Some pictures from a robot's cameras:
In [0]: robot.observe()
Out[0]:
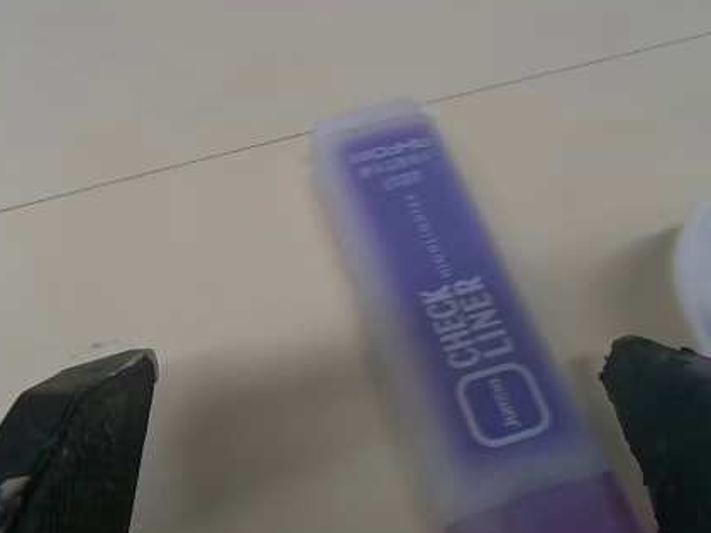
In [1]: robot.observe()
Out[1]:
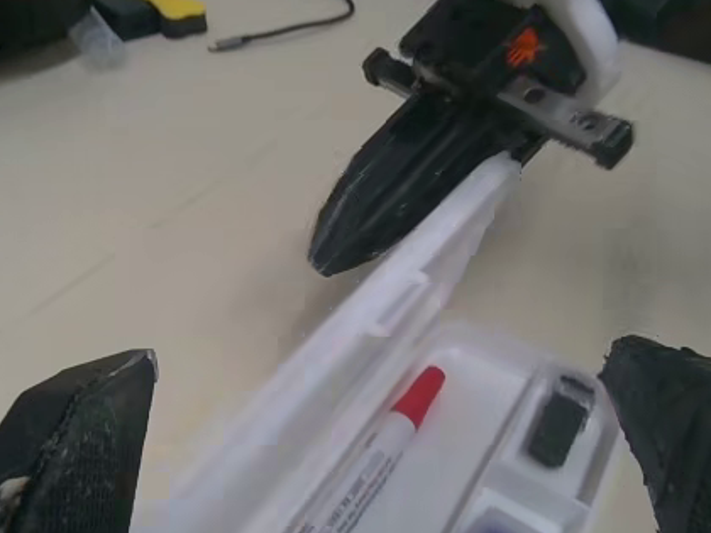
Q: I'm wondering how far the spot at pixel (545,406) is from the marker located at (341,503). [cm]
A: 9.3
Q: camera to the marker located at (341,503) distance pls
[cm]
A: 24.1
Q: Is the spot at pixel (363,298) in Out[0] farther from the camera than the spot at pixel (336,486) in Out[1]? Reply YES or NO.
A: NO
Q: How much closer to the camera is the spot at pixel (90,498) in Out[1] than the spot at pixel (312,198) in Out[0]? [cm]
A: 8.3
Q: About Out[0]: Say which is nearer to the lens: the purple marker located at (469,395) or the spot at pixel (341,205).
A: purple marker located at (469,395)
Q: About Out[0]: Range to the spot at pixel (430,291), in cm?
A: 12.1
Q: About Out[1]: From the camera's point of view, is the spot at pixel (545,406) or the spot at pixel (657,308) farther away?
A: spot at pixel (657,308)
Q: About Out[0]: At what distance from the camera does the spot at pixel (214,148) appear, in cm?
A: 16.6
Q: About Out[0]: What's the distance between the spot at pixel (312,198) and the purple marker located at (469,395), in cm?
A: 6.5
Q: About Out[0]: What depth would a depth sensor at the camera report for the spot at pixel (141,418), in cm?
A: 9.3
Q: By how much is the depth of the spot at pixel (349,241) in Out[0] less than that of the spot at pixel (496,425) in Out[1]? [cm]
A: 13.8
